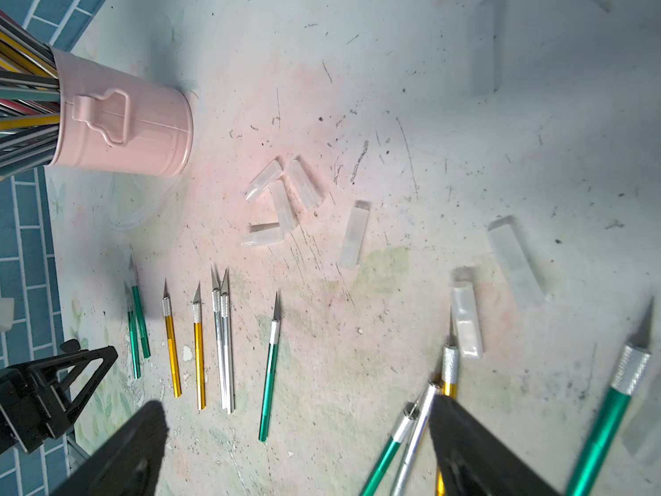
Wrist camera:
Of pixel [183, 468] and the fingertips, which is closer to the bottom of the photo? pixel [183, 468]
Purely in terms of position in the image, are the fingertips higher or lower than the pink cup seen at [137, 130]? lower
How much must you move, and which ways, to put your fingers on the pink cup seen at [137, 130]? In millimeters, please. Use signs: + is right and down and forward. -144, -49, +227
